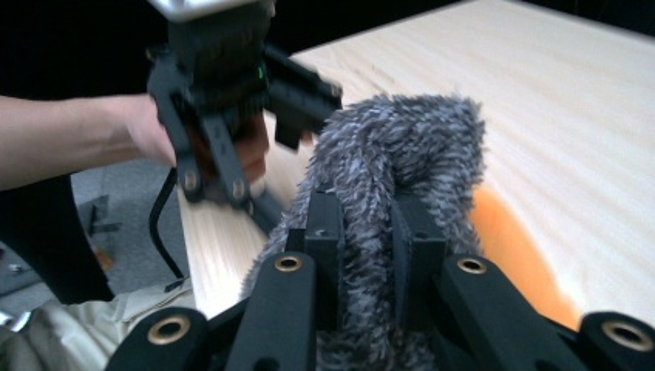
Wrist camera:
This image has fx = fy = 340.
Question: How far off is pixel column 130, row 169 from whoever took this picture?
Answer: Pixel column 130, row 169 sits about 1497 mm away.

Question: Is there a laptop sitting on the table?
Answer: No, there's no laptop in view.

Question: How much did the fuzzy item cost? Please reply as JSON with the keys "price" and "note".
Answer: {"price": null, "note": "The photo can't show what it cost."}

Question: Where along the depth axis is the grey furry cloth at column 402, row 155, counting from the camera?
Answer: Estimated at 86 mm.

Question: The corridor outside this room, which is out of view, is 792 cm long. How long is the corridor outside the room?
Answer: 792 cm

Question: Give me the range from the camera to pixel column 329, row 48.
Answer: 535 mm from the camera.

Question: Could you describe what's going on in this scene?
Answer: A black gripper is pinching a fuzzy grey item above a pale wooden table, with something orange partly hidden behind it. On the left, a person's hand is holding another black gripper-like device, which looks blurry. Part of a grey floor shows at the lower left.

Question: Between pixel column 359, row 235 and pixel column 88, row 336, which is at greater depth?
Answer: Pixel column 88, row 336.

